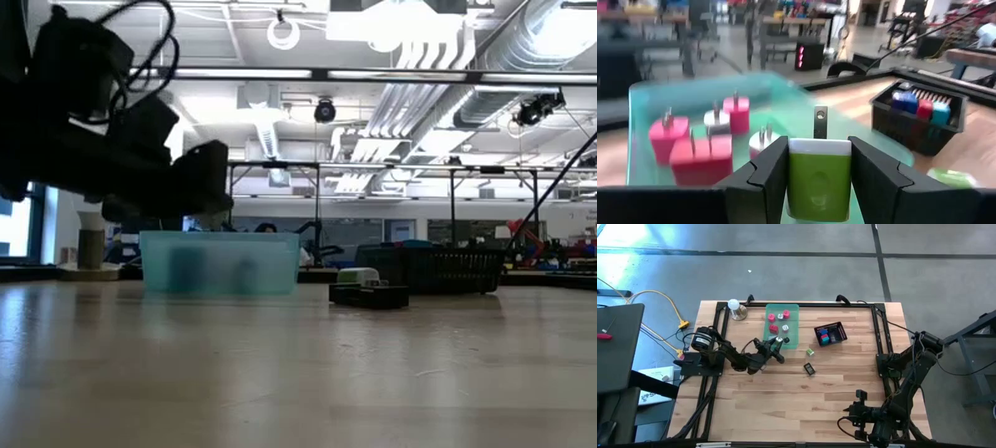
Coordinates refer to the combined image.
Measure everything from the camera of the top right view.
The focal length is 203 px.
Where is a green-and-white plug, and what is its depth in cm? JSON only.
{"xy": [819, 175], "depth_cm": 8.6}
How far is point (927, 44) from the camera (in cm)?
409.5
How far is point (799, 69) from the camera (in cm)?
345.5
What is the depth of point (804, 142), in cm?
8.8
